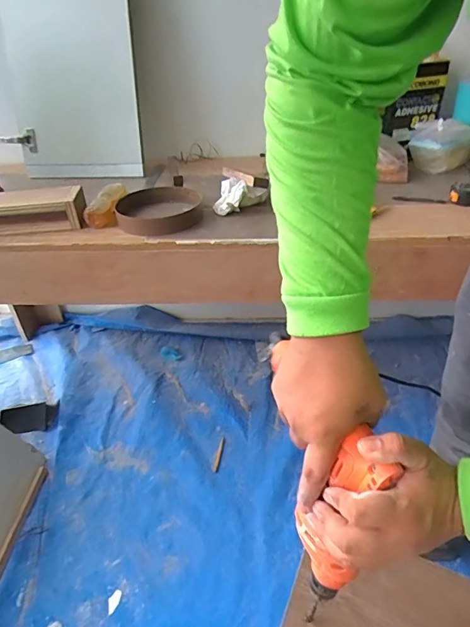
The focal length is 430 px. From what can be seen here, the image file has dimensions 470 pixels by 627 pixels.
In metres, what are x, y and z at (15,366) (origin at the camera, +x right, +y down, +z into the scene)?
(-0.804, 0.193, 1.584)

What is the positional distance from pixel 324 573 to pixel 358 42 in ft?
1.44

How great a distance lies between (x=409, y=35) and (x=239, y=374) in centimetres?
123.8

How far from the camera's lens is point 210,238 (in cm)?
85.8

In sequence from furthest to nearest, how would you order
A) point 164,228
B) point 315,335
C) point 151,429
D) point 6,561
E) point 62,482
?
point 151,429 → point 62,482 → point 6,561 → point 164,228 → point 315,335

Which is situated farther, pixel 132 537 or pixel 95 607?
pixel 132 537

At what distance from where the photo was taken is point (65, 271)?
3.048ft

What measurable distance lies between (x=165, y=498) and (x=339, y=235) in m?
0.94

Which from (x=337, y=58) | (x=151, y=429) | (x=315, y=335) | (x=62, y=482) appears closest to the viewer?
(x=337, y=58)

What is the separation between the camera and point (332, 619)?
47.4 cm

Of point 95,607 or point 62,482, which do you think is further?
point 62,482

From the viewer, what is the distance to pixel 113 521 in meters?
1.05

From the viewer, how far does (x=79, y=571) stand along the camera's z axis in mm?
953

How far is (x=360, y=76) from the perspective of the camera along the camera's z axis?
31.8 cm

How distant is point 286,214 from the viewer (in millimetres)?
369

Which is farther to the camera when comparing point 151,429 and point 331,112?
point 151,429

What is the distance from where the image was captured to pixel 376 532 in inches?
13.25

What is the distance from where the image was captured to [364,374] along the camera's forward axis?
0.37 meters

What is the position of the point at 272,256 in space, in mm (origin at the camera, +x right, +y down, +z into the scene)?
(73, -112, 848)

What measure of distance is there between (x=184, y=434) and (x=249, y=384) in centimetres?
28.9

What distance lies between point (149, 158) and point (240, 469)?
35.44 inches

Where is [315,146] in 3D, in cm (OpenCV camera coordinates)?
(6.4, -13.1, 34.0)

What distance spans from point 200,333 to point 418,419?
80.3cm
